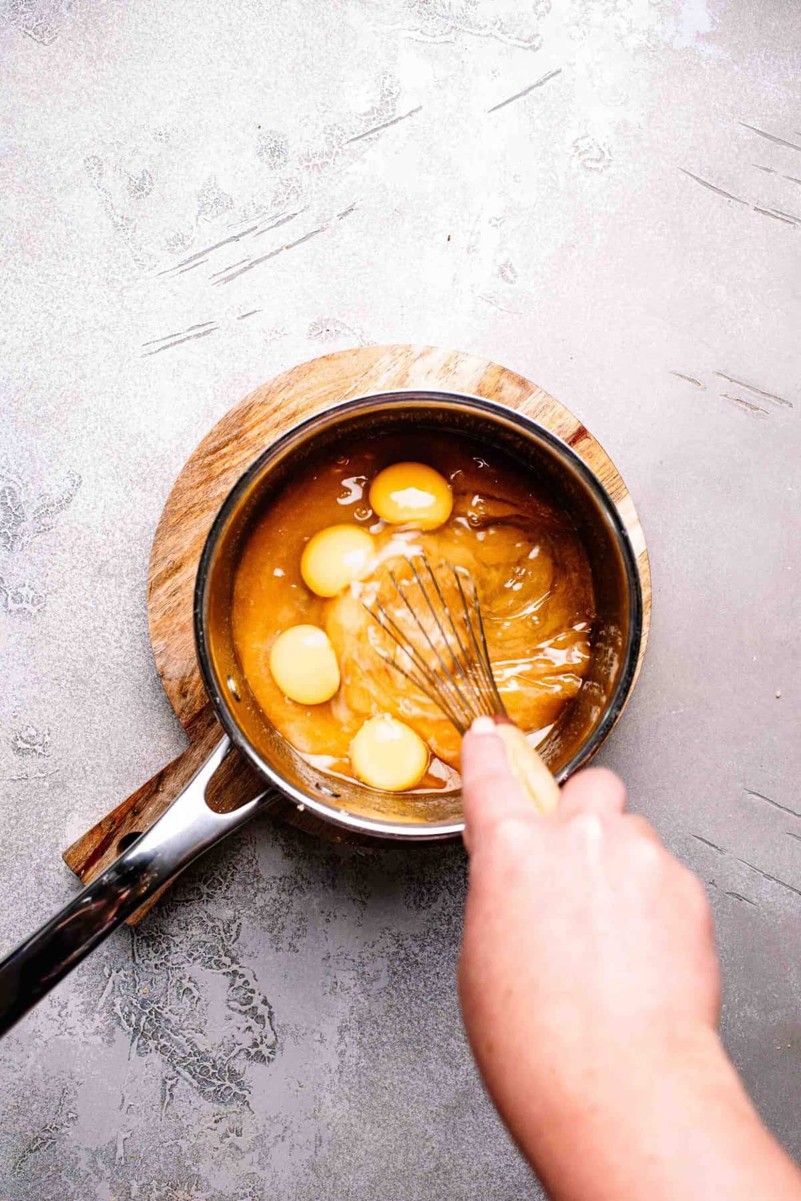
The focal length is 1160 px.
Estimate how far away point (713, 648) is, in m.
0.602
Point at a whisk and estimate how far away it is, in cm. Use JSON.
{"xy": [453, 658], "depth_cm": 53.4}
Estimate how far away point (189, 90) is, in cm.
60.5
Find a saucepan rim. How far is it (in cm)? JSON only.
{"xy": [413, 403], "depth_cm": 49.6}
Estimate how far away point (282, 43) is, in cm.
60.4
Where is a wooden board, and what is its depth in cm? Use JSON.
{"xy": [208, 499], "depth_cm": 54.7}
